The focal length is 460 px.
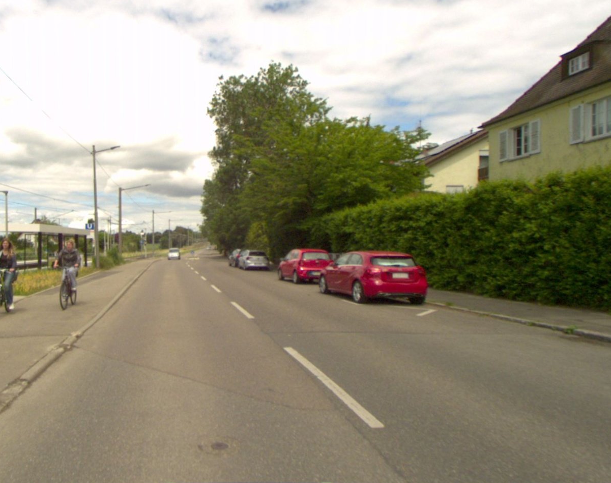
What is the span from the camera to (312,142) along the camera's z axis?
30.2 meters

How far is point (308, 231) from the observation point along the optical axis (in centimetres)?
3028

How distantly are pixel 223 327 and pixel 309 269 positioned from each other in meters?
10.5

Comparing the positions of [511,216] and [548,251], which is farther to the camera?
[511,216]

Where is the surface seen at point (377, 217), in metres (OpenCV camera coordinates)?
(2.69, -1.02, 22.05)

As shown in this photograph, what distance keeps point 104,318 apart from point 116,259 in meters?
32.6

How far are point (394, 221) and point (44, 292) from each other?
14.1 meters

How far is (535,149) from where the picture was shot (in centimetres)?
2455

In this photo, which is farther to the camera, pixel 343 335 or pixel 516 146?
pixel 516 146

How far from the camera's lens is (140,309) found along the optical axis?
11822 mm

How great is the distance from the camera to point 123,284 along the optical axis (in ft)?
61.0

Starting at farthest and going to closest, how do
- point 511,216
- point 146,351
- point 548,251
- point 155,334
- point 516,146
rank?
point 516,146 > point 511,216 > point 548,251 > point 155,334 > point 146,351

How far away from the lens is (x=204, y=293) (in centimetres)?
1605

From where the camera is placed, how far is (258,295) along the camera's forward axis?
52.0 feet

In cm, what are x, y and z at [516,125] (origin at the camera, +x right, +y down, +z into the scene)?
(911, -540, 2570)

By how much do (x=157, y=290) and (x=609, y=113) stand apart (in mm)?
18240

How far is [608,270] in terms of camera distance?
11632mm

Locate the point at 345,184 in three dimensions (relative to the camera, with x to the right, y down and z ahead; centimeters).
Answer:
(184, -331, 2905)

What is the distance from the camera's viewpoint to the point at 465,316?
12.3 m

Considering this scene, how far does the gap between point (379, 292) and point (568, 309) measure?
399 cm

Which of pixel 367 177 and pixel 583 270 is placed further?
pixel 367 177

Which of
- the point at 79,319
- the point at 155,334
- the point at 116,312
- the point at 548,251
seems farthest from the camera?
the point at 548,251

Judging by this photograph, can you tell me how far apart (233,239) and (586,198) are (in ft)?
206
